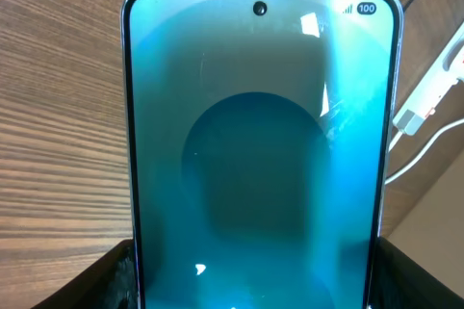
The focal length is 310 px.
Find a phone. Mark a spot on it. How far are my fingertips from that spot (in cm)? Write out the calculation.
Where the fingertips would meet: at (250, 256), depth ≈ 9.5 cm
Phone: at (263, 62), depth ≈ 7.7 cm
Forward = object depth - fingertip depth = 7.7 - 9.5 = -1.8 cm
Right of the fingertips ≈ 0.3 cm
Down from the fingertips ≈ -5.4 cm
Total distance = √(forward² + right² + down²) = √((-1.8)² + 0.3² + (-5.4)²) = 5.7 cm
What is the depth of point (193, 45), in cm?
7.7
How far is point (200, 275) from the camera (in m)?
0.089
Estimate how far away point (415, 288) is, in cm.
6.2
